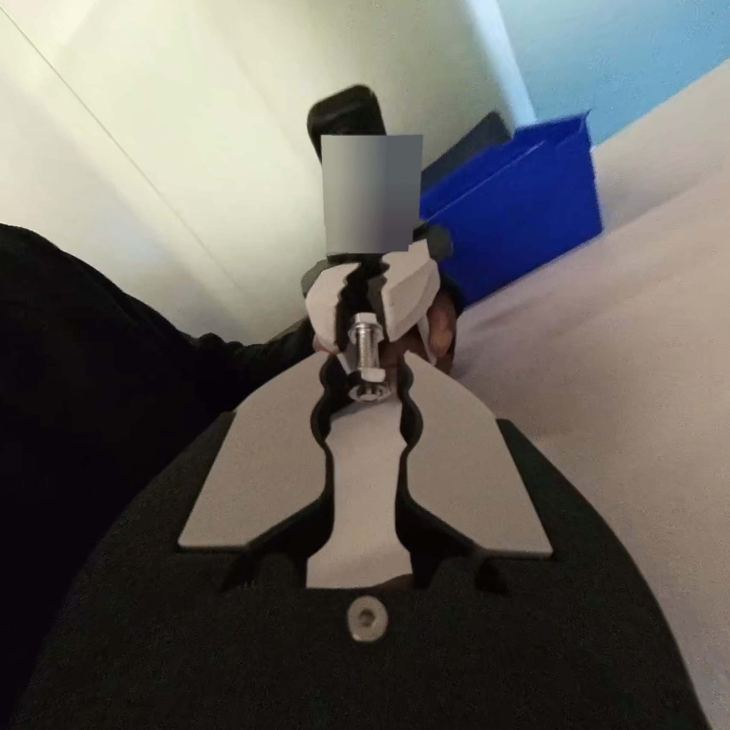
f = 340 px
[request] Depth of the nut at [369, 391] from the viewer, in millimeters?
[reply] 135 millimeters
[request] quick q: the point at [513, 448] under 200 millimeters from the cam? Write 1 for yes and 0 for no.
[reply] 1
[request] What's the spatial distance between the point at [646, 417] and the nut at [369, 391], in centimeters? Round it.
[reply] 14 centimeters
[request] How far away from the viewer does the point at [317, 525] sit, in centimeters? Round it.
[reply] 7 centimeters
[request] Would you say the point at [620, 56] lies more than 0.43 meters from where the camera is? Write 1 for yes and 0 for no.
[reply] 1
